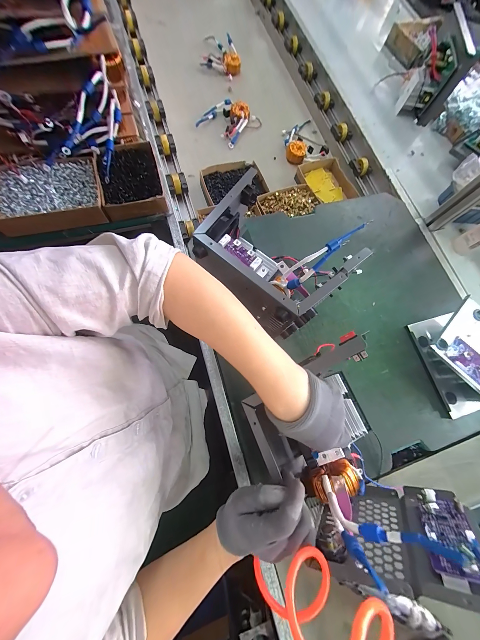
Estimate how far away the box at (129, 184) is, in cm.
53.6
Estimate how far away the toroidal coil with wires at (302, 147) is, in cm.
74.2
